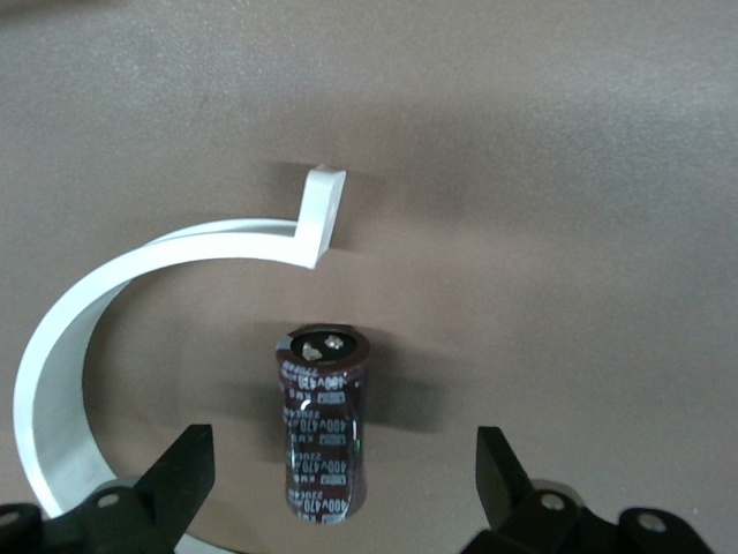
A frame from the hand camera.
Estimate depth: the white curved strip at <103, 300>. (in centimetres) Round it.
14 cm
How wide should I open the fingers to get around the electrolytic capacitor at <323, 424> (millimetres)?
24 mm
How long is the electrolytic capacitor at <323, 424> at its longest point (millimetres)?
67 mm
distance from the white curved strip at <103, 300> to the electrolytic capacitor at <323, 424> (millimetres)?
78 mm
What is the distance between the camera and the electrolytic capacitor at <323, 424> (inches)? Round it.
5 in
